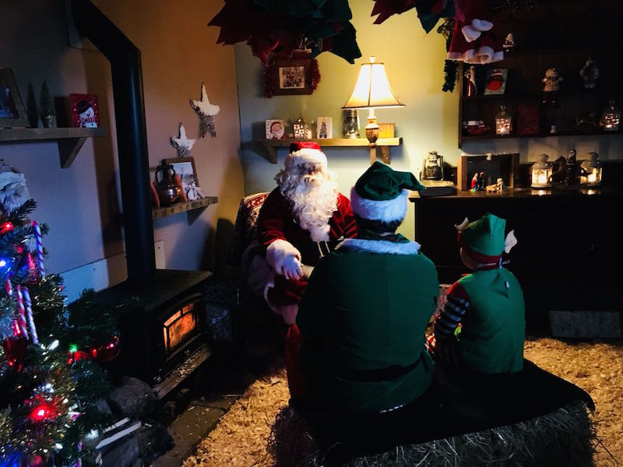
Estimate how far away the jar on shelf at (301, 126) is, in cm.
402.7
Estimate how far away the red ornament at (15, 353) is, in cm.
146.7
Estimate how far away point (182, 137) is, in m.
3.42
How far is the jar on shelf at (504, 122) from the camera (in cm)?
364.8
